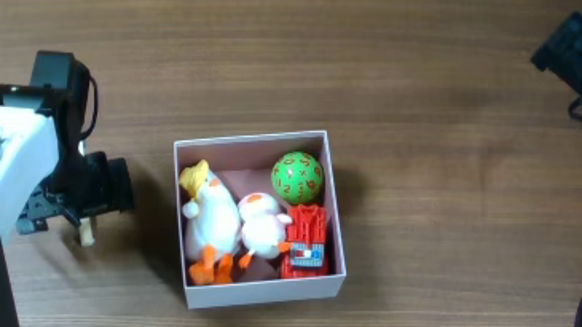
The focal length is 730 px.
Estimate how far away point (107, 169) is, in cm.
83.6
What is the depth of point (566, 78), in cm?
78.3
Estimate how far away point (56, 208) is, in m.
0.822
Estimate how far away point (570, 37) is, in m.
0.796
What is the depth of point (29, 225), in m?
0.845
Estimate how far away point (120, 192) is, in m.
0.850
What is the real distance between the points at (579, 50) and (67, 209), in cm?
58.3
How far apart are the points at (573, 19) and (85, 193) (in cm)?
56.8
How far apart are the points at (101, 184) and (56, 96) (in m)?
0.185
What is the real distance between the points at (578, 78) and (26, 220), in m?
0.631
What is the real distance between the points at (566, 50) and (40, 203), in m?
0.599
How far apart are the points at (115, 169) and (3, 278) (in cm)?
37.8
